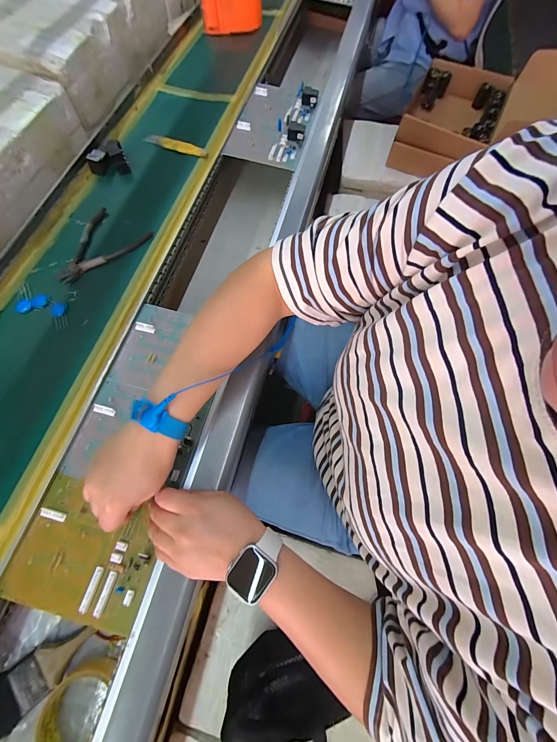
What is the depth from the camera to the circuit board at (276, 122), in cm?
59.0
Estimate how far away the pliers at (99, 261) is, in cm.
45.5
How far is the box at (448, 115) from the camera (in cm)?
87.4
